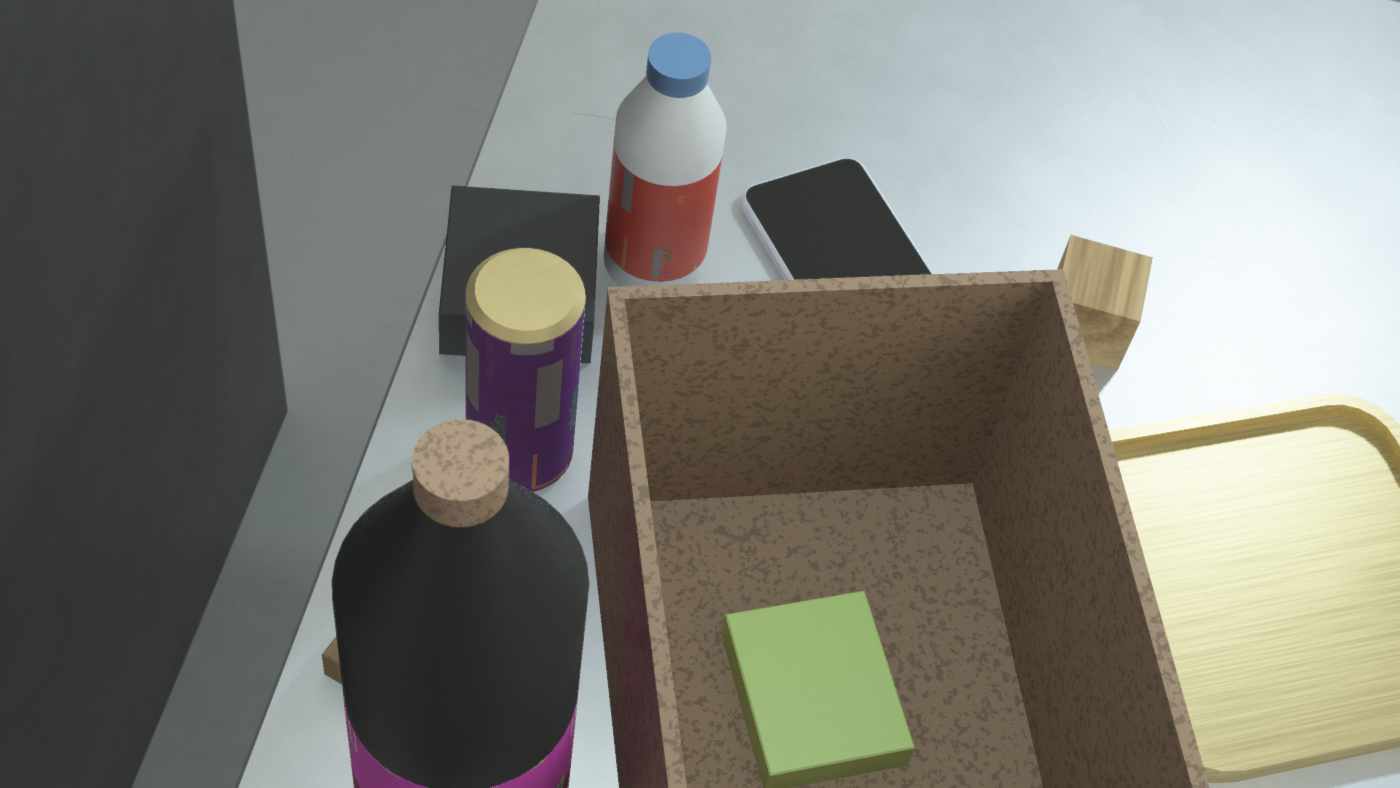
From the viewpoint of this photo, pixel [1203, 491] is 101.4 centimeters away.
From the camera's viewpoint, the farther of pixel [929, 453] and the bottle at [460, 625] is pixel [929, 453].
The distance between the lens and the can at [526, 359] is 88.0 centimeters.
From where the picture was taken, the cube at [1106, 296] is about 102.7 centimeters away.
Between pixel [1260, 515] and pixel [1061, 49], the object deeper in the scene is pixel [1061, 49].
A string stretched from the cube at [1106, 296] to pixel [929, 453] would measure 13.6 centimeters.
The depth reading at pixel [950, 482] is 100.0 centimeters.
